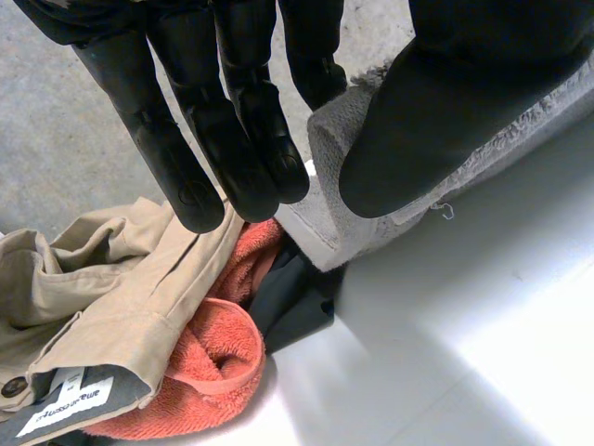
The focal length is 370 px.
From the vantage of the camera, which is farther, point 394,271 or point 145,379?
point 394,271

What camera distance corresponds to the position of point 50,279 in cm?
31.1

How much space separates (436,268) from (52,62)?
616 millimetres

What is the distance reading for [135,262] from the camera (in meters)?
0.351

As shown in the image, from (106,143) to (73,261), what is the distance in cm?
30.7

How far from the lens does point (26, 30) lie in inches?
20.67

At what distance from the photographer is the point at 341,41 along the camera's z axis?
0.657 meters

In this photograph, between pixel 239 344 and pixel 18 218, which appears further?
pixel 18 218

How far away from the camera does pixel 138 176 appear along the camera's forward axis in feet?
2.016

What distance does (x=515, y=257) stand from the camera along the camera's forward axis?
0.209 metres

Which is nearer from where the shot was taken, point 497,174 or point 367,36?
point 497,174

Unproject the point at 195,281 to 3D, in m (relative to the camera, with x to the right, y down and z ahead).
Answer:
(-0.071, 0.038, 0.251)

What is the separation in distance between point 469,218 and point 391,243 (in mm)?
59

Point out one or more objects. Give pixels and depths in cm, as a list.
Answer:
- black cloth (292,301): 27.6 cm
- orange towel (209,363): 23.0 cm

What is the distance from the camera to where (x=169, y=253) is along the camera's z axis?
286 mm

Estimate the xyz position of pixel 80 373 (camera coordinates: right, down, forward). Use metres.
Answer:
(-0.149, 0.101, 0.247)

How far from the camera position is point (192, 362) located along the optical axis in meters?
0.229

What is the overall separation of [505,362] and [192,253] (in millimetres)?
210
